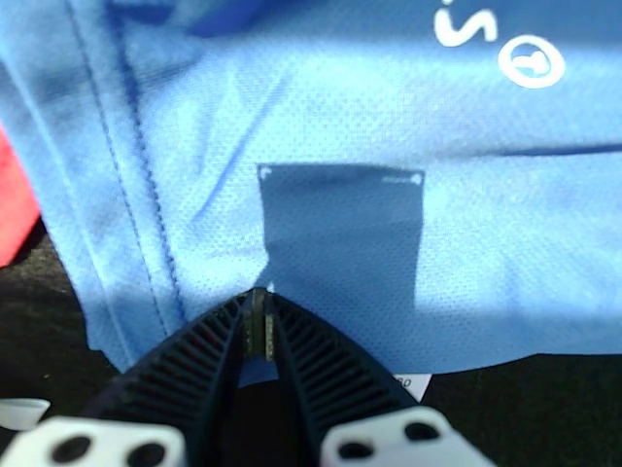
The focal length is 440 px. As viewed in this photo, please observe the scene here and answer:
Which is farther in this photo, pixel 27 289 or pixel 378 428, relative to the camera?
pixel 27 289

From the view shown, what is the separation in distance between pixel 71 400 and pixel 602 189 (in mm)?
165

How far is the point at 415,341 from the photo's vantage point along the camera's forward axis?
133 millimetres

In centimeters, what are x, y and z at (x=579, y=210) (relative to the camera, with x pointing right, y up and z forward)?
(7.8, 0.4, 12.3)

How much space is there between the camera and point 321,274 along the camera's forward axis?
0.126m

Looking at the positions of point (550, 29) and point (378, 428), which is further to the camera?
point (550, 29)

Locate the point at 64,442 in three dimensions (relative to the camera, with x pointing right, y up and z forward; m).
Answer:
(-0.038, -0.035, 0.071)

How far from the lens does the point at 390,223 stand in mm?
123

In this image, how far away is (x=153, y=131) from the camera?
0.115 metres

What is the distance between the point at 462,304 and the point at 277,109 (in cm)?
7.8

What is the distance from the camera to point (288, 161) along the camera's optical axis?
0.119m

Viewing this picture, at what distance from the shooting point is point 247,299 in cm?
12.0

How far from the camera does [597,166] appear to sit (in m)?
0.121

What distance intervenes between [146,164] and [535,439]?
0.149m

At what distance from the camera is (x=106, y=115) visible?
4.35 inches

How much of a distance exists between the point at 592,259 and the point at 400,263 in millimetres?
55

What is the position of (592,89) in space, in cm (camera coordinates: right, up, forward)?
(7.5, 3.5, 11.4)

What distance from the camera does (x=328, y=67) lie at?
0.370ft

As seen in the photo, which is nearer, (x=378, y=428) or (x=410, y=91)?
(x=378, y=428)

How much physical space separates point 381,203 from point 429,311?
37mm

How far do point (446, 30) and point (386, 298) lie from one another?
0.239ft
